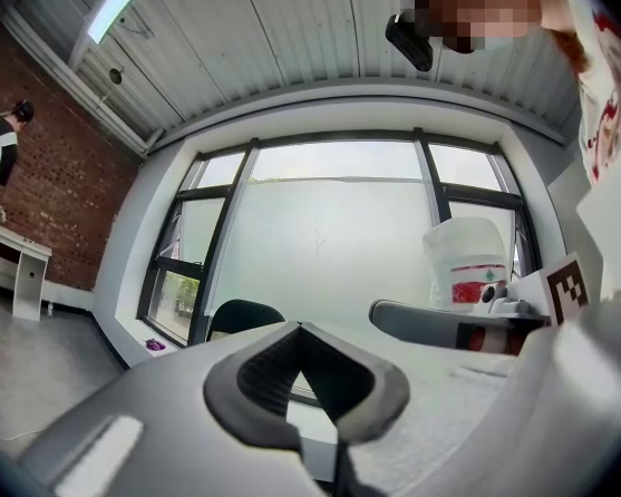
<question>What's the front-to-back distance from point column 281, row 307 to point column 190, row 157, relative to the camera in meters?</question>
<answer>0.56</answer>
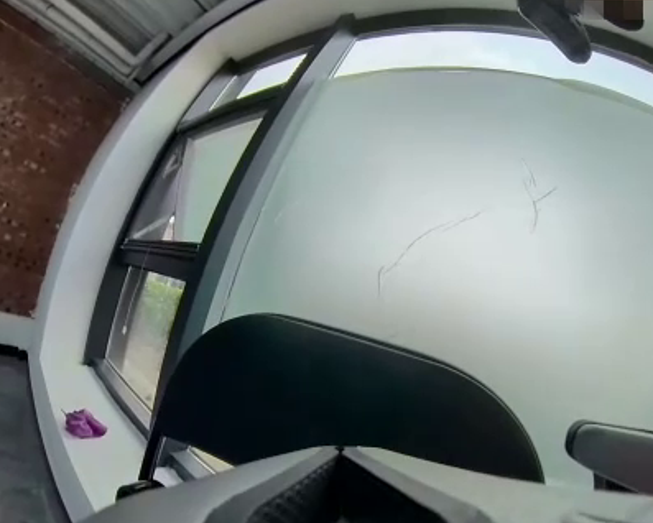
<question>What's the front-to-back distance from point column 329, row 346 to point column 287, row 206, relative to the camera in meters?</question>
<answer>0.59</answer>
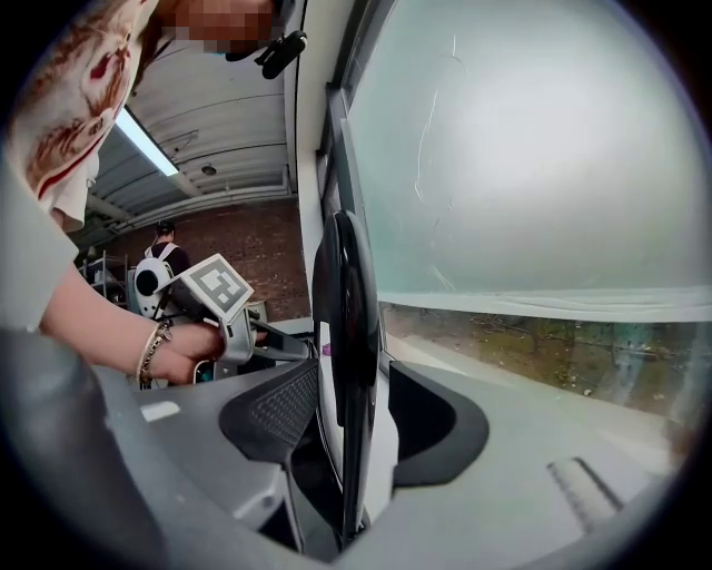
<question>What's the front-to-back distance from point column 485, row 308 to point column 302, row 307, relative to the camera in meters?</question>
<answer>2.41</answer>
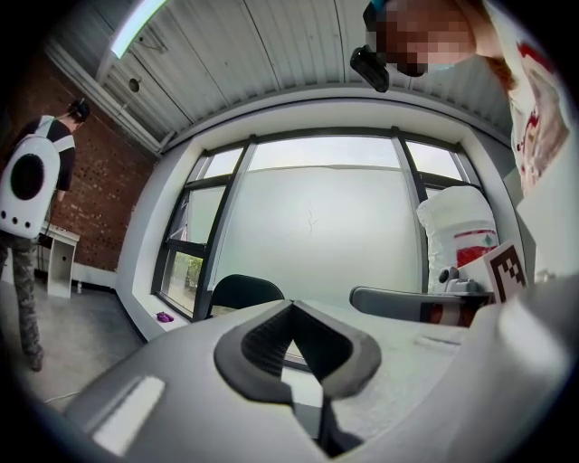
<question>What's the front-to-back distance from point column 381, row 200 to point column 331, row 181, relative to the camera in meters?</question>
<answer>0.16</answer>
